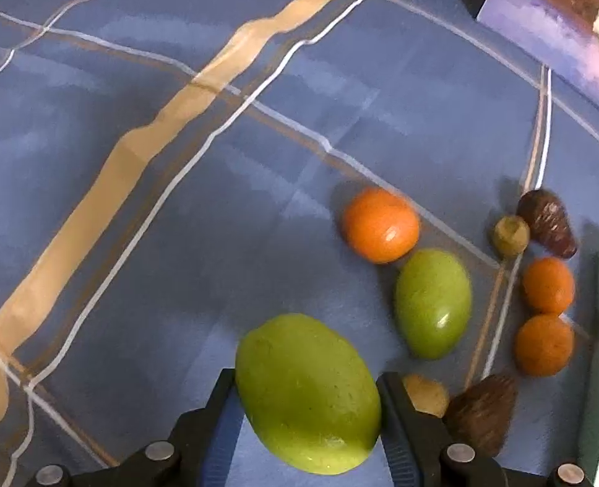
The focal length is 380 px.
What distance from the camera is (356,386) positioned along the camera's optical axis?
0.304 ft

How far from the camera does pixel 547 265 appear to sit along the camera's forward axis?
0.592 feet

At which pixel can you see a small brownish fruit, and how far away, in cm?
(426, 395), 14.8 cm

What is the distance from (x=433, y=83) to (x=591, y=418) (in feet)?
0.84

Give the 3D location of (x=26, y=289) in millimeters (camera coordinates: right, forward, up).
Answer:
(-141, 159, -20)

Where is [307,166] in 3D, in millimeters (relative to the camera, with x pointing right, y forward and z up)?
(4, 210, 43)

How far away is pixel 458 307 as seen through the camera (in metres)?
0.16

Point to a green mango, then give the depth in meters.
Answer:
[309,395], 0.088 meters

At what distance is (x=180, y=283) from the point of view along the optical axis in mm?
173

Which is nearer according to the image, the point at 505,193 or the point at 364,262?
the point at 364,262

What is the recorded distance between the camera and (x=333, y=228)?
0.20 metres

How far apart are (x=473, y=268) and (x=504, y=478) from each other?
0.15 metres

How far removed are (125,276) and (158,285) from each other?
18mm

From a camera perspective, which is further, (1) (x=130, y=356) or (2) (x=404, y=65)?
(2) (x=404, y=65)

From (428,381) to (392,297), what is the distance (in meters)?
0.05

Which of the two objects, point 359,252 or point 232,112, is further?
point 232,112

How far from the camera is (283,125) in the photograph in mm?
219

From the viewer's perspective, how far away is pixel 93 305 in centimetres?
16.2

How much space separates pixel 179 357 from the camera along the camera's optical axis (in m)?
0.16
